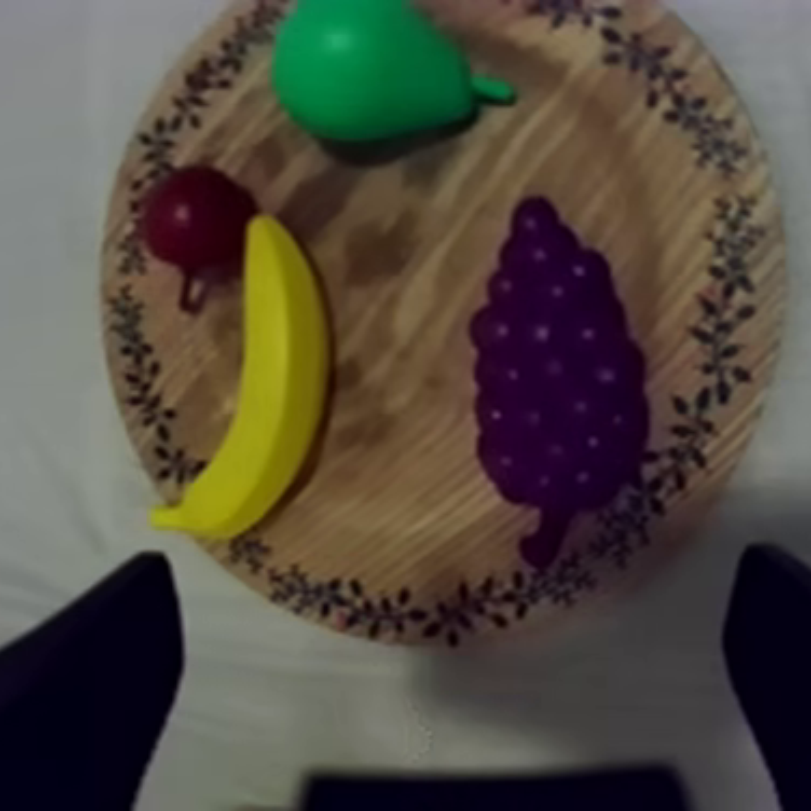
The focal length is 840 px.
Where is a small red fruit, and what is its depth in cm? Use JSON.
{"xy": [197, 218], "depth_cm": 35.6}
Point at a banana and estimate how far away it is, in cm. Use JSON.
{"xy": [268, 376], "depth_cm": 35.3}
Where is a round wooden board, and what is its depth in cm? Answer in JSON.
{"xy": [402, 283], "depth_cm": 36.9}
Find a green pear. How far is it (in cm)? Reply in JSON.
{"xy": [365, 65], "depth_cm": 30.8}
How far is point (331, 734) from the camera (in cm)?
40.4
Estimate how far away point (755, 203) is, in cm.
30.5
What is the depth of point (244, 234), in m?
0.37
